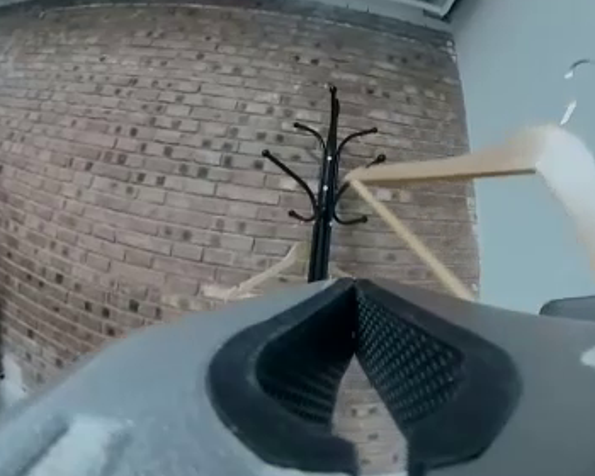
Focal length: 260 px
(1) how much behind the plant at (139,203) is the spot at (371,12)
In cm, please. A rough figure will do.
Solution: Can't see any plant
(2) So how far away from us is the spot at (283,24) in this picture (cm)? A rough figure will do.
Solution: 96 centimeters
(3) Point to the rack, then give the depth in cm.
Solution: (332,170), 72 centimeters
